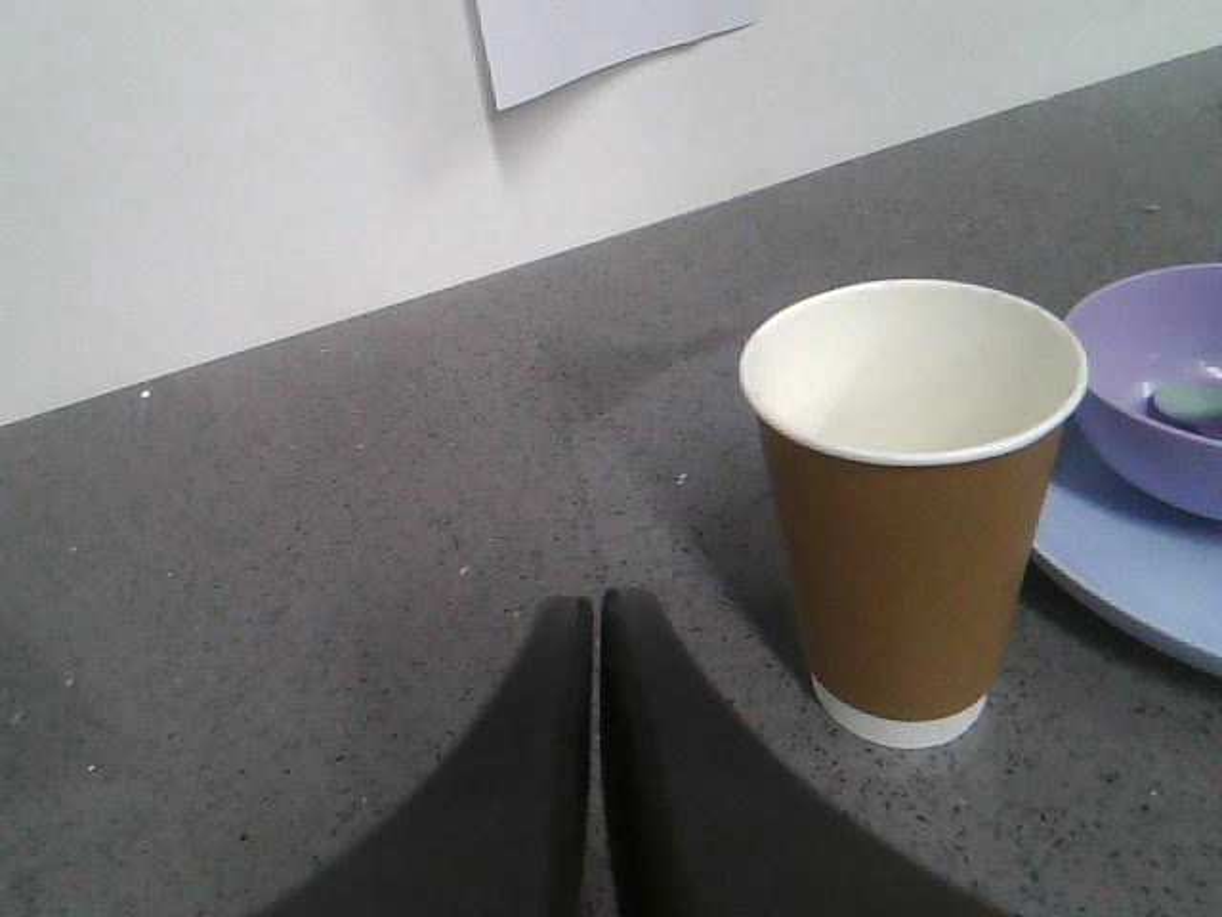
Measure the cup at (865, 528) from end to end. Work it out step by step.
True size ~ 13.6 cm
Edge pixels: (816, 693), (940, 282)
Apparent size = sqrt((940 - 816)**2 + (693 - 282)**2) = 429 px
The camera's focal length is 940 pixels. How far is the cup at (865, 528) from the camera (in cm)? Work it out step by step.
Distance = focal length * true size / apparent size = 940 * 13.6 / 429 = 29.8 cm
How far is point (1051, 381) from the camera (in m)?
0.243
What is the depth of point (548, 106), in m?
0.593
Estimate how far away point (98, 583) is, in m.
0.415
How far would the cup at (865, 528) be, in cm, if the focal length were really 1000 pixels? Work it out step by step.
Distance = focal length * true size / apparent size = 1000 * 13.6 / 429 = 31.7 cm
